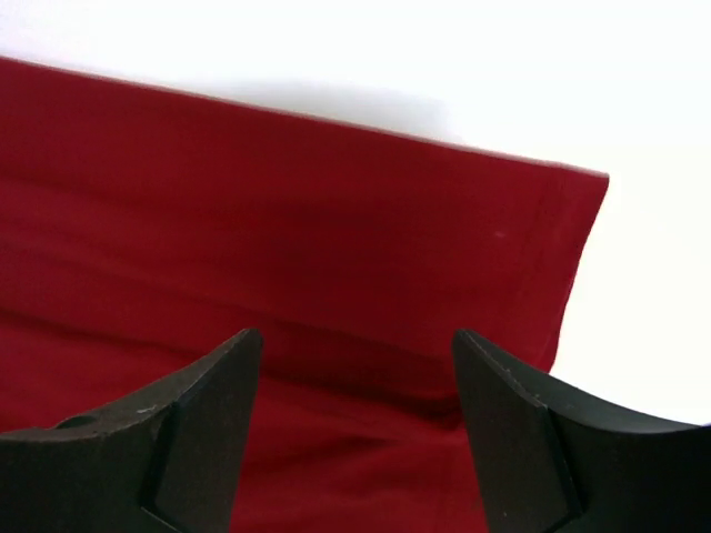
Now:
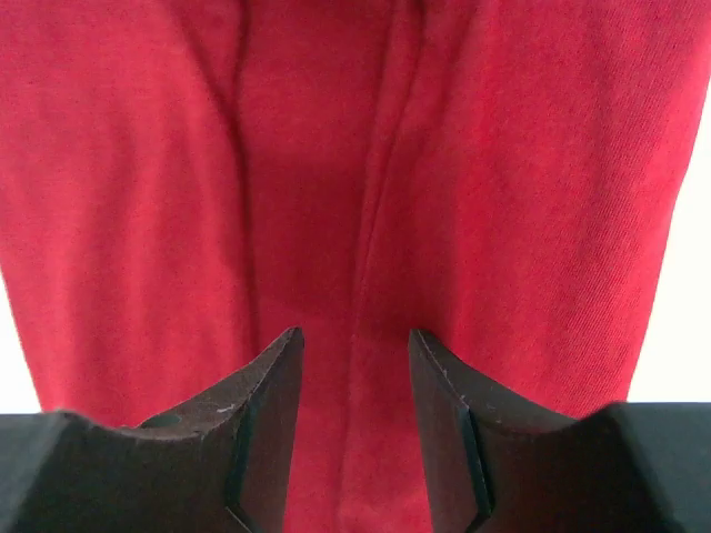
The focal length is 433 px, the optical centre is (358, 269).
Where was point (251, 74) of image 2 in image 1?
out of view
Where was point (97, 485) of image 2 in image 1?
on the gripper
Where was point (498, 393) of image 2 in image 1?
on the gripper
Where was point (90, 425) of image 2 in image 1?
on the gripper
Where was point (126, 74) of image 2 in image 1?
out of view
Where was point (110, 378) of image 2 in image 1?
out of view
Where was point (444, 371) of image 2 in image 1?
on the gripper
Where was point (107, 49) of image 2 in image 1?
out of view
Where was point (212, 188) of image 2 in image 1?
out of view
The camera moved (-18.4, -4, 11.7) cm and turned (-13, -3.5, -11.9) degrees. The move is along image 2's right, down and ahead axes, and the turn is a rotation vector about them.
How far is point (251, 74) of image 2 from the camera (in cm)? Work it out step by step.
Match in image 1: out of view, so can't triangulate
Depth ≈ 14.3 cm
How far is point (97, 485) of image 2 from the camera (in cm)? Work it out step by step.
Match in image 1: it moves with the camera, so can't triangulate
Depth ≈ 3.8 cm
